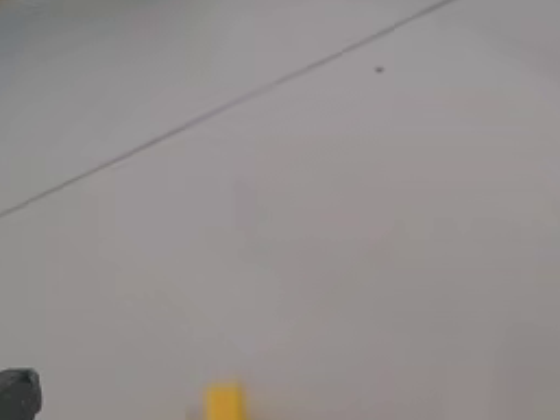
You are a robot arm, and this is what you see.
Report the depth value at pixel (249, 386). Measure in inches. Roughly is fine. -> The estimated depth of pixel (249, 386) from the camera is 9 in.
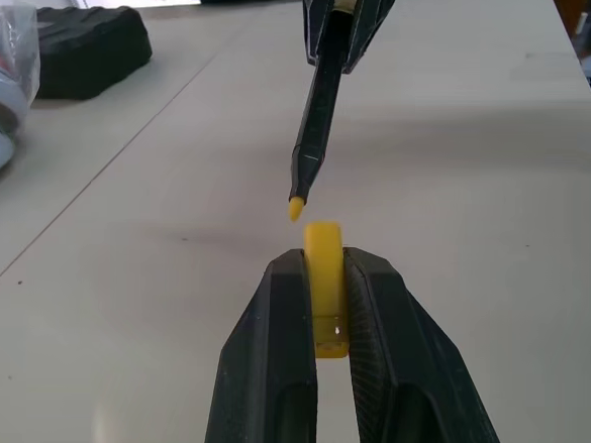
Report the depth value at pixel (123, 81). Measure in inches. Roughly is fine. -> The estimated depth of pixel (123, 81) from the camera is 19 in.
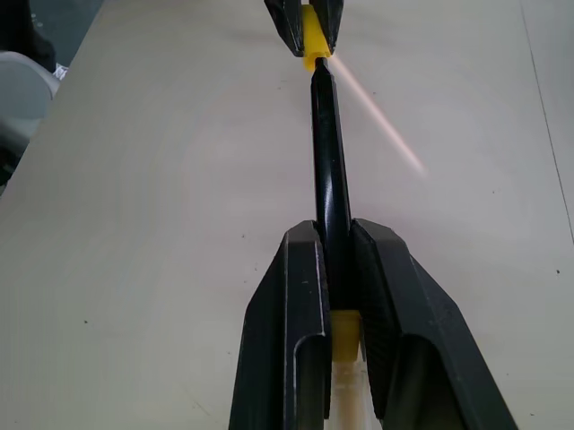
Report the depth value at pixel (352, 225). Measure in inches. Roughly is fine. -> The estimated depth of pixel (352, 225) from the camera is 4 in.
